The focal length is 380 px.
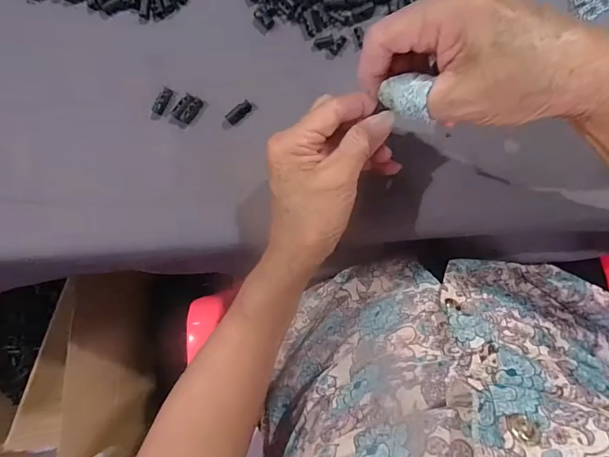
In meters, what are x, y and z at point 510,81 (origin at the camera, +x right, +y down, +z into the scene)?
(0.100, -0.071, 0.185)

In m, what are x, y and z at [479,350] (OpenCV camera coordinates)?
(0.102, 0.071, 0.223)

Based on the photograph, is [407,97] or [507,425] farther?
[407,97]

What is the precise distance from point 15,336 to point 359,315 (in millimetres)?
782

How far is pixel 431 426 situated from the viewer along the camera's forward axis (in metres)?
0.194

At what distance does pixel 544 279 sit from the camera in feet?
1.140

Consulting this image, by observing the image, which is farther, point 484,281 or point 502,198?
point 484,281

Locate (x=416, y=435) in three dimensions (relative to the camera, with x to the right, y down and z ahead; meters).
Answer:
(0.057, 0.105, 0.193)

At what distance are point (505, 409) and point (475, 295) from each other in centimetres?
12.8

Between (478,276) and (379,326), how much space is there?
0.099 meters

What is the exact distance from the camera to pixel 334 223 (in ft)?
0.802

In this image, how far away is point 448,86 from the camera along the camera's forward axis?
0.200 metres

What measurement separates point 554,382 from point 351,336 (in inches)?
5.87

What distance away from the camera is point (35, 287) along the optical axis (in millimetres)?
763

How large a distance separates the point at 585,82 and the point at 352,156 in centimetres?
12.2

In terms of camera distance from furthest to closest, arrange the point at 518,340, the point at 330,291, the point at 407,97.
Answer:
1. the point at 330,291
2. the point at 518,340
3. the point at 407,97

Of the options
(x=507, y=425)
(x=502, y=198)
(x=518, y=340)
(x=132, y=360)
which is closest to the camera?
(x=507, y=425)

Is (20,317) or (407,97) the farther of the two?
(20,317)

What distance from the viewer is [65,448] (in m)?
0.584

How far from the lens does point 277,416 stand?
0.348m

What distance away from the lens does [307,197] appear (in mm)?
242

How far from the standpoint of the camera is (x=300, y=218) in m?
0.244

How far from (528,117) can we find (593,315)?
0.784 ft
